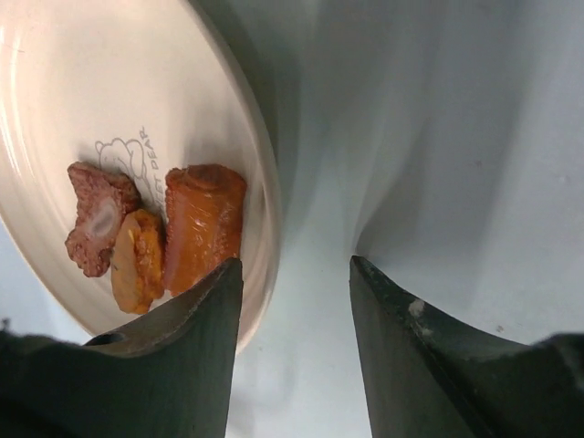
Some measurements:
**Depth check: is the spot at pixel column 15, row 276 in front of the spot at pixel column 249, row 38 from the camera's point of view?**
Nope

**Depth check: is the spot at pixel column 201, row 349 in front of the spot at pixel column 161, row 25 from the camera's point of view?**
Yep

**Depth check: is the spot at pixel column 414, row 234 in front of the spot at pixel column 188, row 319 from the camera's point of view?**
Nope

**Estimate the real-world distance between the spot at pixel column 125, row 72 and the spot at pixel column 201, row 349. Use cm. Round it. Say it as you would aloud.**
Fourteen centimetres

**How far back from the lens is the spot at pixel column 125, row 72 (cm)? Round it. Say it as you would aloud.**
Seventeen centimetres

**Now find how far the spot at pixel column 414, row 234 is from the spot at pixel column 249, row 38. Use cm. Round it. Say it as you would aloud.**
Nine centimetres

